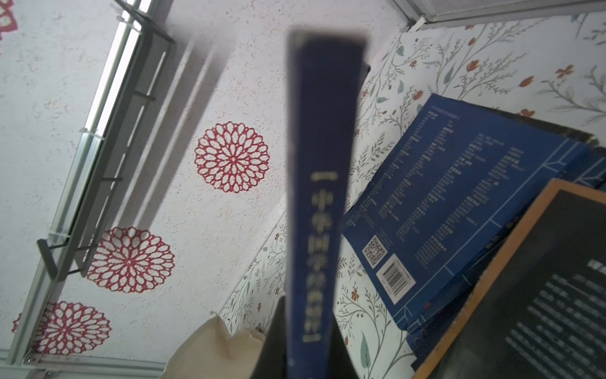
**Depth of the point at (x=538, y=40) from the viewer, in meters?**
0.235

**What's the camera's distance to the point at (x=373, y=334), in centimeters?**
27.3

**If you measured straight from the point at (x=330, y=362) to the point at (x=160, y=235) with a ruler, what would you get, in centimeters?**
65.3

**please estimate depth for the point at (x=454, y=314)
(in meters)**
0.186

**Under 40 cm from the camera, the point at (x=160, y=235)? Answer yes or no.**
no

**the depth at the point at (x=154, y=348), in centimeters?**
76.7

